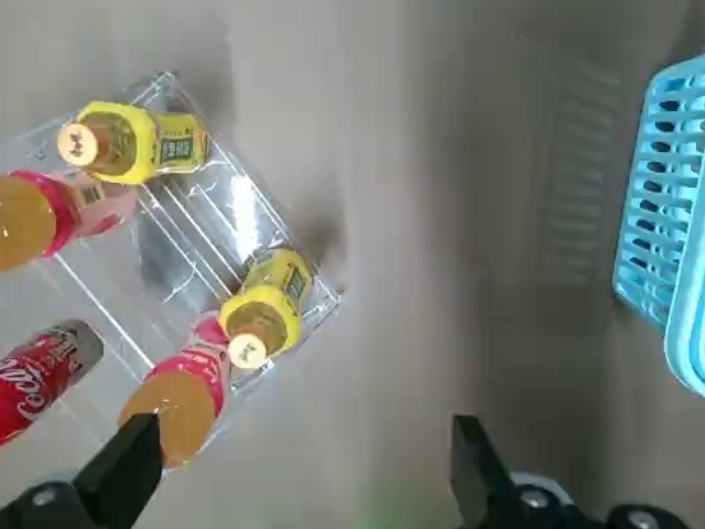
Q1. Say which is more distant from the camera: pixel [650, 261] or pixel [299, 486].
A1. pixel [299, 486]

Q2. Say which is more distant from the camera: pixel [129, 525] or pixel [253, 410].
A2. pixel [253, 410]

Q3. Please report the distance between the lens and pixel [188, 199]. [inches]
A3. 21.9 in

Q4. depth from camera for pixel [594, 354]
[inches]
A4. 23.9 in

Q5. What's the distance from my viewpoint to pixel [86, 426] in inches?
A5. 24.8 in

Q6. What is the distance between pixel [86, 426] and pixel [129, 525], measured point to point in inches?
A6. 24.0 in

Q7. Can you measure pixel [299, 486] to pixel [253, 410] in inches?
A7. 4.9 in

